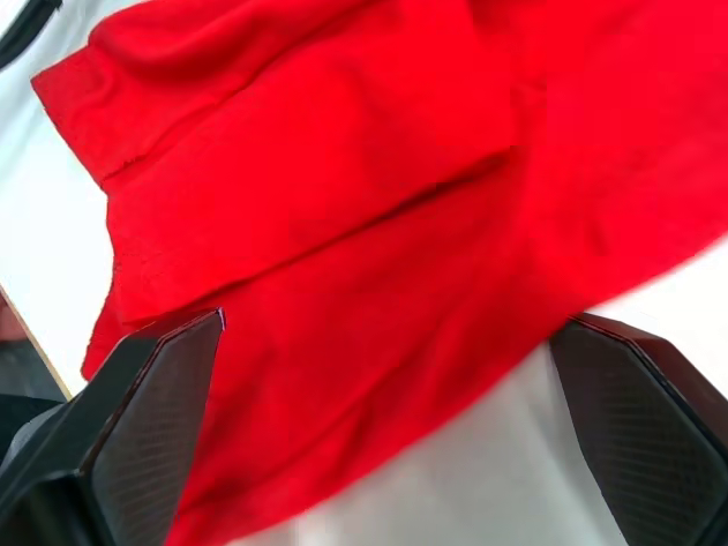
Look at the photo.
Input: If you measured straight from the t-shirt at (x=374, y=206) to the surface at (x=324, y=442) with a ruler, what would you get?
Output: Approx. 57 mm.
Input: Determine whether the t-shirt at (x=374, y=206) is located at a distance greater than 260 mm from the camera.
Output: No.
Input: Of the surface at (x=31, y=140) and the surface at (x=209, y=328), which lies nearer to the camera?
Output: The surface at (x=209, y=328).
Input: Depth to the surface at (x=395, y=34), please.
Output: Approx. 114 mm.
